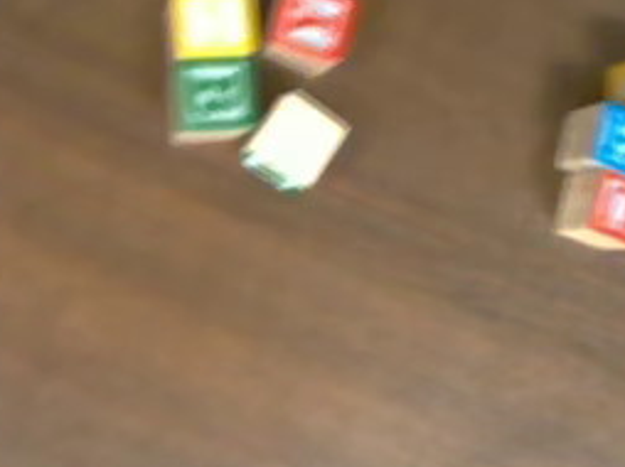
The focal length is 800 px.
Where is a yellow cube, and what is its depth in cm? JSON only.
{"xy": [210, 3], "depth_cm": 33.1}
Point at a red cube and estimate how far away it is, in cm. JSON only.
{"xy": [313, 11], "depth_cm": 34.1}
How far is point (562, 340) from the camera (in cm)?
38.7
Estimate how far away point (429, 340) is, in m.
0.370
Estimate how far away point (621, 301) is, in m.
0.398
